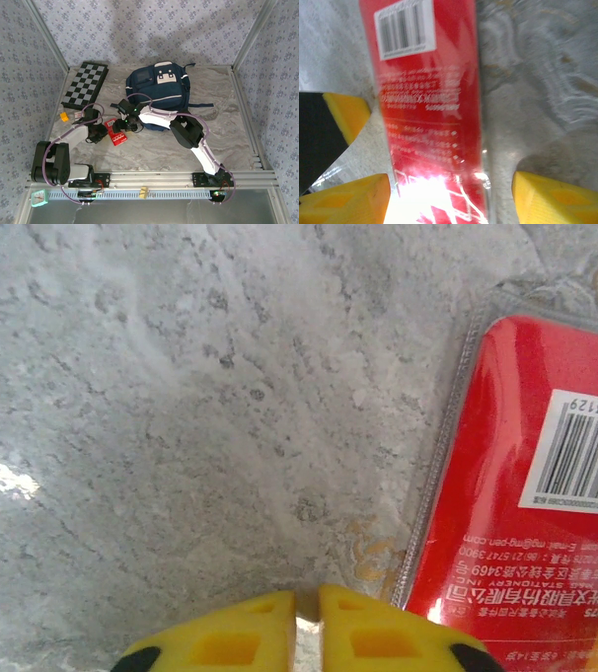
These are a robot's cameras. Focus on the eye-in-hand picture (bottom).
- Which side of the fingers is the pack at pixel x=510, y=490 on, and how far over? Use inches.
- Right by 1.8 inches
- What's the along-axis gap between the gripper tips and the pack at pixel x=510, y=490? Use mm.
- 6 millimeters
